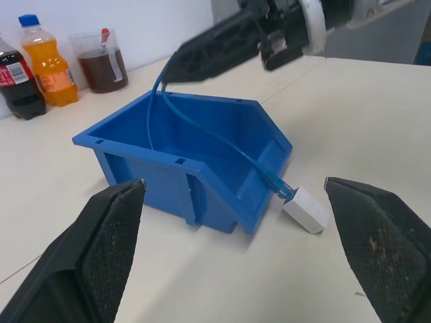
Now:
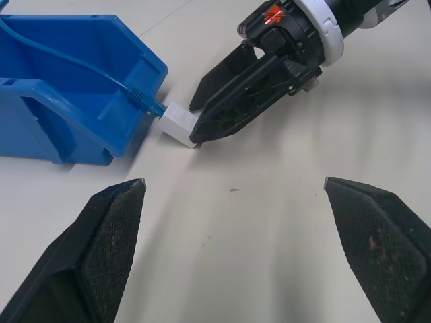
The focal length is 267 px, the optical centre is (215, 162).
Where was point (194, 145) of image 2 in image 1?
[316, 232]
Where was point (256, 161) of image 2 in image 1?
hidden
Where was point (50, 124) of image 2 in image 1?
[197, 194]
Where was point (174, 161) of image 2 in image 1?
[293, 243]
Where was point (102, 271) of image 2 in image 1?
on the gripper
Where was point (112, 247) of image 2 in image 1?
on the gripper
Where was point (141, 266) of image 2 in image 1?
out of view
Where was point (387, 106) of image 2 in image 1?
out of view
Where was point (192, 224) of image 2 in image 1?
[313, 320]
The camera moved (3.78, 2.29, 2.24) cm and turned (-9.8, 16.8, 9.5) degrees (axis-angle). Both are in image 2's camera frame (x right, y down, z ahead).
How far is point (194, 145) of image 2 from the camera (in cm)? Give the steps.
In image 1: (316, 232)
Lens distortion: small
Without the rotation = (316, 232) rotated by (9.8, -16.8, -9.5) degrees = (238, 172)
Disparity in x = 238 - 194 = 44 px
Pixels from centre = 238 - 215 = 23 px
Depth = (focal length * move right - pixels from centre * move ahead) / disparity = (267 * 3.78 - 23 * 2.24) / 44 = (1009.26 - 51.52) / 44 = 957.74 / 44 = 21.8 cm
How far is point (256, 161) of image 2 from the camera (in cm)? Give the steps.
In image 1: hidden, so can't triangulate
Estimated depth: about 21.1 cm
